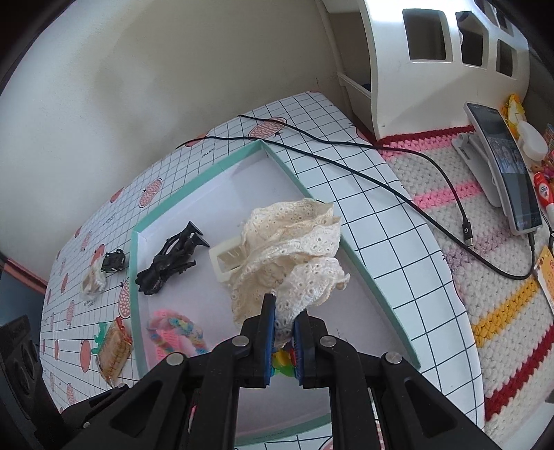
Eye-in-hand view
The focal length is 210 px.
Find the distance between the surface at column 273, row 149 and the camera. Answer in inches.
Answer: 11.1 in.
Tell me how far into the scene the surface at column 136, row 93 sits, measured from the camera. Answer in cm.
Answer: 32.0 cm.
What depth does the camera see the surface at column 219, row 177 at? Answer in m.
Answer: 0.270 m.
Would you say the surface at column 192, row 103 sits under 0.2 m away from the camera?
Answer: No.
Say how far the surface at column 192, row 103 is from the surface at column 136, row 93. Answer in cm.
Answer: 15.3 cm.
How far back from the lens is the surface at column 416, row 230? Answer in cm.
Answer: 16.5 cm.
